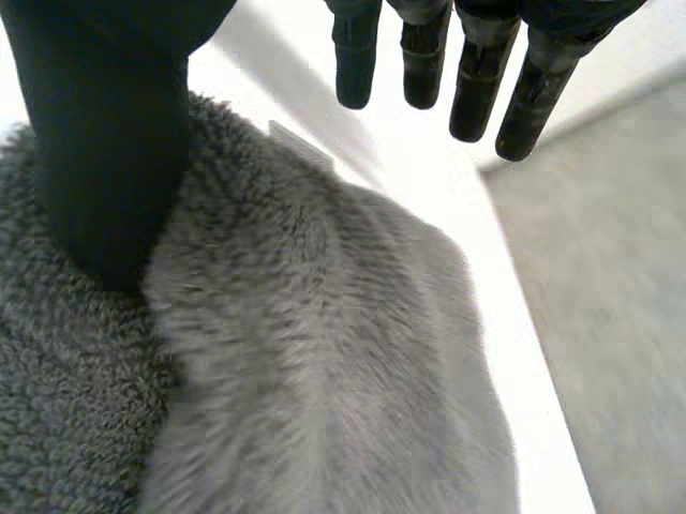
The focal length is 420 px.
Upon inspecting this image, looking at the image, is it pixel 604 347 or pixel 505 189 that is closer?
pixel 604 347

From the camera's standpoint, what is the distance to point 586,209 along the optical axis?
0.700 metres

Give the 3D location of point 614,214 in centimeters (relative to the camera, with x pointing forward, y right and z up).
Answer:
(66.7, 43.9, 6.2)

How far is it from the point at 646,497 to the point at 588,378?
0.482ft

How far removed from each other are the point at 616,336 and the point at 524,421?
24.1 cm

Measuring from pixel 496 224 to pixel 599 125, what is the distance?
25.1 cm

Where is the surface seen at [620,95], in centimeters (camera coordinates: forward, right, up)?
(72.6, 48.8, 27.4)

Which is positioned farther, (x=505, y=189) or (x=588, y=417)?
(x=505, y=189)

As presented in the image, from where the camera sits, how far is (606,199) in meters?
0.686

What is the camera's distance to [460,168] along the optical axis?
0.740 metres

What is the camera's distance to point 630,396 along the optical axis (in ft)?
1.808

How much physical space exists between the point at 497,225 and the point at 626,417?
365 mm

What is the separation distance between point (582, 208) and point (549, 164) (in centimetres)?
12.0

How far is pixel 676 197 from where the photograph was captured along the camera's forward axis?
61.9 centimetres

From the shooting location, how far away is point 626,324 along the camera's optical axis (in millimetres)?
590

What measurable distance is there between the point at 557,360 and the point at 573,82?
1.503 ft

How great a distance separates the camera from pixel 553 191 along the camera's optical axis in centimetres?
75.4

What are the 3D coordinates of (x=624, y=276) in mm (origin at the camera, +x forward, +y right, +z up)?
(618, 421, -34)

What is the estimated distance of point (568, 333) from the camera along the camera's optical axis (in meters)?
0.634

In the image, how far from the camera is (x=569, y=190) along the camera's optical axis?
735 mm
